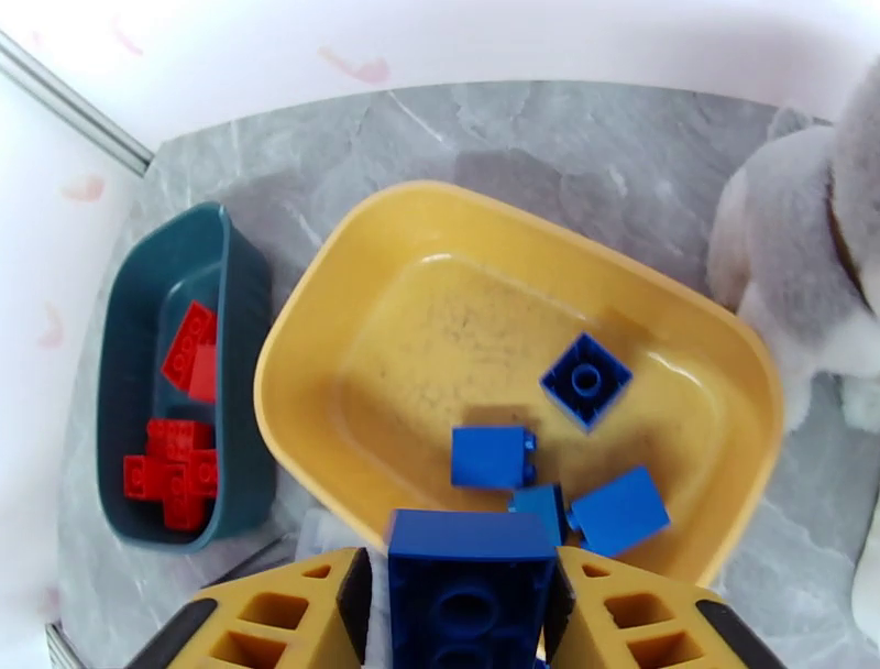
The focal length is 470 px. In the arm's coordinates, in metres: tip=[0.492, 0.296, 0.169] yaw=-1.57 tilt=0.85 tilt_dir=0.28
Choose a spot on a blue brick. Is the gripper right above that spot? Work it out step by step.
Blue brick: at (584, 382)
Going straight down, the gripper lands at: (462, 568)
Error right in the image: about 0.025 m
Error up in the image: about 0.065 m
Image right, in the arm's axes = (cos(yaw), sin(yaw)) = (cos(-1.57), sin(-1.57)) = (0.001, -1.000)
Image up, in the arm's axes = (-sin(yaw), cos(yaw)) = (1.000, 0.001)
Move = error right * image right + error up * image up = 0.025 * (0.001, -1.000) + 0.065 * (1.000, 0.001) = (0.065, -0.025) m
New position = tip + move = (0.492, 0.296) + (0.065, -0.025) = (0.557, 0.271) m
Distance to move = sqrt(0.065^2 + (-0.025)^2) = 0.070 m
Lined up (within 0.02 m)? 0.070 >= 0.02, so no
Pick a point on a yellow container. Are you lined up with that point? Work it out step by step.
Yellow container: at (426, 321)
Going straight down, the gripper lands at: (462, 568)
Error right in the image: about -0.065 m
Error up in the image: about 0.117 m
Image right, in the arm's axes = (cos(yaw), sin(yaw)) = (cos(-1.57), sin(-1.57)) = (0.001, -1.000)
Image up, in the arm's axes = (-sin(yaw), cos(yaw)) = (1.000, 0.001)
Move = error right * image right + error up * image up = -0.065 * (0.001, -1.000) + 0.117 * (1.000, 0.001) = (0.117, 0.065) m
New position = tip + move = (0.492, 0.296) + (0.117, 0.065) = (0.609, 0.361) m
Distance to move = sqrt(0.117^2 + 0.065^2) = 0.134 m
Lined up (within 0.02 m)? 0.134 >= 0.02, so no
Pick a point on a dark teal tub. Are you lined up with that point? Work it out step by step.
Dark teal tub: at (197, 259)
Going straight down, the gripper lands at: (462, 568)
Error right in the image: about -0.269 m
Error up in the image: about 0.194 m
Image right, in the arm's axes = (cos(yaw), sin(yaw)) = (cos(-1.57), sin(-1.57)) = (0.001, -1.000)
Image up, in the arm's axes = (-sin(yaw), cos(yaw)) = (1.000, 0.001)
Move = error right * image right + error up * image up = -0.269 * (0.001, -1.000) + 0.194 * (1.000, 0.001) = (0.194, 0.269) m
New position = tip + move = (0.492, 0.296) + (0.194, 0.269) = (0.686, 0.565) m
Distance to move = sqrt(0.194^2 + 0.269^2) = 0.332 m
Lined up (within 0.02 m)? 0.332 >= 0.02, so no
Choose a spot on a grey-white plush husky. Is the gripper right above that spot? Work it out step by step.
Grey-white plush husky: at (795, 233)
Going straight down, the gripper lands at: (462, 568)
Error right in the image: about 0.118 m
Error up in the image: about 0.096 m
Image right, in the arm's axes = (cos(yaw), sin(yaw)) = (cos(-1.57), sin(-1.57)) = (0.001, -1.000)
Image up, in the arm's axes = (-sin(yaw), cos(yaw)) = (1.000, 0.001)
Move = error right * image right + error up * image up = 0.118 * (0.001, -1.000) + 0.096 * (1.000, 0.001) = (0.096, -0.118) m
New position = tip + move = (0.492, 0.296) + (0.096, -0.118) = (0.588, 0.178) m
Distance to move = sqrt(0.096^2 + (-0.118)^2) = 0.152 m
Lined up (within 0.02 m)? 0.152 >= 0.02, so no
